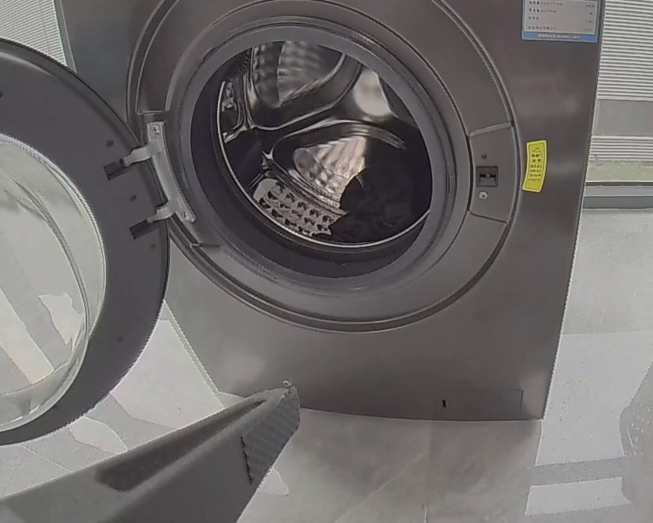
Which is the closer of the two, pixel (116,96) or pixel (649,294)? Pixel (116,96).
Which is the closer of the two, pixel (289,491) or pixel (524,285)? Pixel (524,285).
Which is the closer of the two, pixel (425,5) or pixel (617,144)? Pixel (425,5).
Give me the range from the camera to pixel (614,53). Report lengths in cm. Approx. 81.1 centimeters.
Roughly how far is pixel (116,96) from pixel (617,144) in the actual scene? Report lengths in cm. Approx. 124.0 centimeters.
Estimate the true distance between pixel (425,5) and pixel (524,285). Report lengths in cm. Approx. 31.8 centimeters.
